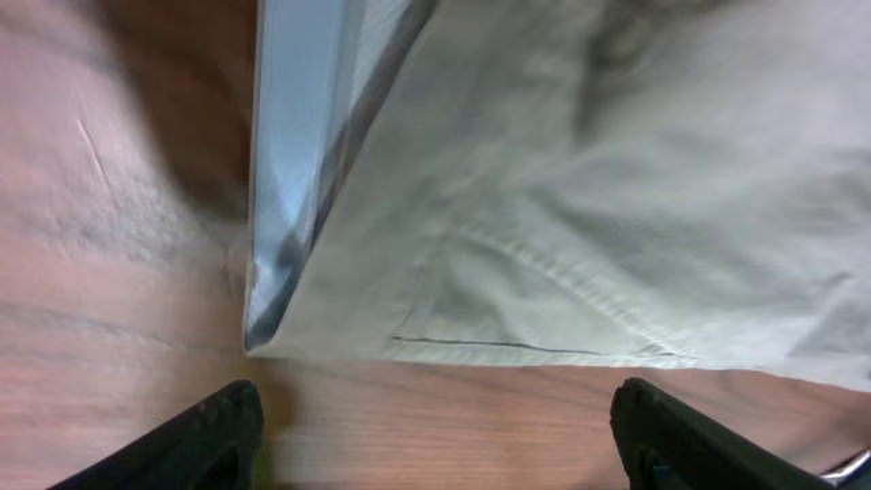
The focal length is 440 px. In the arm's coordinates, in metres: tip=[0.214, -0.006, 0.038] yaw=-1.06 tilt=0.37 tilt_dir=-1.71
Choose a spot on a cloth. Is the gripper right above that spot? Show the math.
Cloth: pixel (591, 218)
Spot straight below the gripper: (386, 256)
Error right in the picture ≈ 0.068 m
Error up in the picture ≈ 0.001 m
Picture right, in the arm's axes = (cos(yaw), sin(yaw)) = (cos(-1.06), sin(-1.06)) = (0.489, -0.872)
Picture up, in the arm's axes = (-sin(yaw), cos(yaw)) = (0.872, 0.489)
Move = error right × picture right + error up × picture up = 0.068 × (0.489, -0.872) + 0.001 × (0.872, 0.489) = (0.034, -0.059) m
Goal = tip + move = (0.214, -0.006) + (0.034, -0.059) = (0.248, -0.065) m
Length of the move = √(0.034² + (-0.059)²) = 0.068 m
Lined up (within 0.02 m)? 0.068 ≥ 0.02, so no
